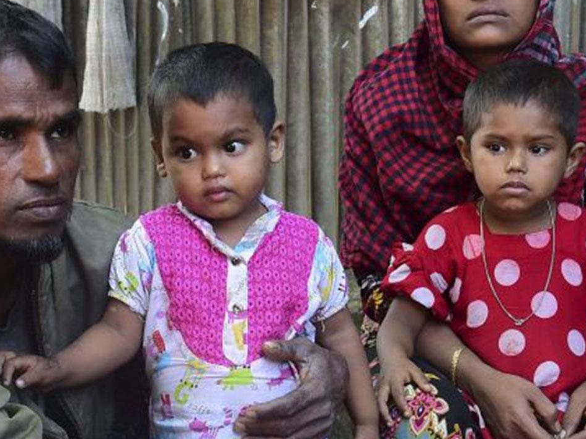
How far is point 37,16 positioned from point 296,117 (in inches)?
73.8

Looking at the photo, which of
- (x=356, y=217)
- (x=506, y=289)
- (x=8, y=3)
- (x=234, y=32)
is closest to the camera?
(x=8, y=3)

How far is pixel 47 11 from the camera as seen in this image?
487cm

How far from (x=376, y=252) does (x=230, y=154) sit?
687mm

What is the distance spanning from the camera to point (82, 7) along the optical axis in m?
4.97

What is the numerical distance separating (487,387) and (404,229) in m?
0.56

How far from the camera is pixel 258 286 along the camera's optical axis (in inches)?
85.3

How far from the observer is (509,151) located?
2253 millimetres

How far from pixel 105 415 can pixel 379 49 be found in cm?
165

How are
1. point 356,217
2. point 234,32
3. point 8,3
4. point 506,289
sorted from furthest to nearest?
point 234,32, point 356,217, point 506,289, point 8,3

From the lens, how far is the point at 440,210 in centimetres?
264

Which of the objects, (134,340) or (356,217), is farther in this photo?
(356,217)

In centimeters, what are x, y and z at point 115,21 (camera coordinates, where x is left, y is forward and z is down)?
(72, 446, -80)

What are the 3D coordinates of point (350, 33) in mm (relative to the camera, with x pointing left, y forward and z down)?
(-186, 3557, -602)

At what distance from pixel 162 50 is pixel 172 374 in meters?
2.49

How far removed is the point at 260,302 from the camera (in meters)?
2.17

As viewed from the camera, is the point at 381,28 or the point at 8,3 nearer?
the point at 8,3

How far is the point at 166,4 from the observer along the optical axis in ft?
14.3

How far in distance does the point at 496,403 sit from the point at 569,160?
0.53 metres

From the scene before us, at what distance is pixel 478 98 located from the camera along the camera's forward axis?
229 centimetres

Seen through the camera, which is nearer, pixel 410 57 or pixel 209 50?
pixel 209 50

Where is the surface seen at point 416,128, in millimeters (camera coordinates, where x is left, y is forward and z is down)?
(-295, 2653, -218)

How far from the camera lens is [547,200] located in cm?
239
